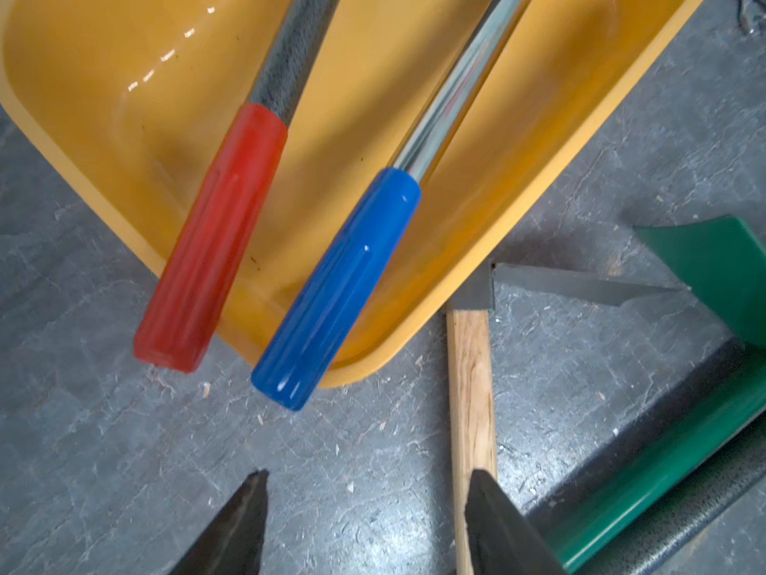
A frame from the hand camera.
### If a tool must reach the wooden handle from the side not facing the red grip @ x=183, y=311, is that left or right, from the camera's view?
Right.

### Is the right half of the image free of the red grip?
Yes.

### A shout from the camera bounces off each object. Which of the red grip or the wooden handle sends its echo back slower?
The wooden handle.

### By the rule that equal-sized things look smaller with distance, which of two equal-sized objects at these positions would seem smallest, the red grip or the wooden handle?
The wooden handle.

